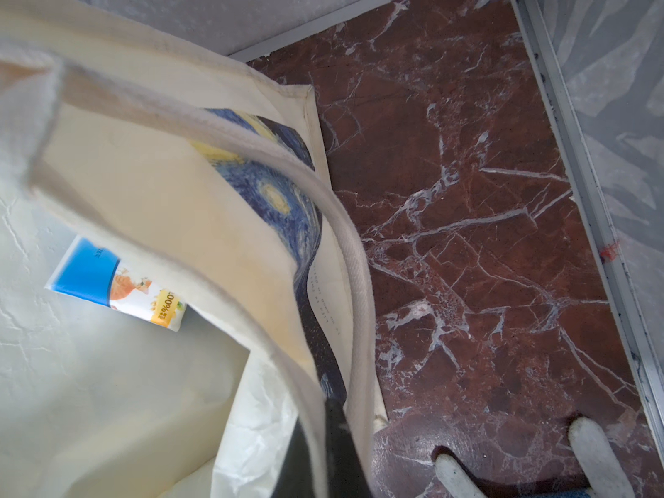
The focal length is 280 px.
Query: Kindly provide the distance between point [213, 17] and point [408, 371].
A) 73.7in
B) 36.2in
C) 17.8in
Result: C
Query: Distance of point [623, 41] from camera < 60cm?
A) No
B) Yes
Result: B
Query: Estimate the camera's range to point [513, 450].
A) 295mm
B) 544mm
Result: A
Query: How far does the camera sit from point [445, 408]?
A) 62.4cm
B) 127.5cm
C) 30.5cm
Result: C
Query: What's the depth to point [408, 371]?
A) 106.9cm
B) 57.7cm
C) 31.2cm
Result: C
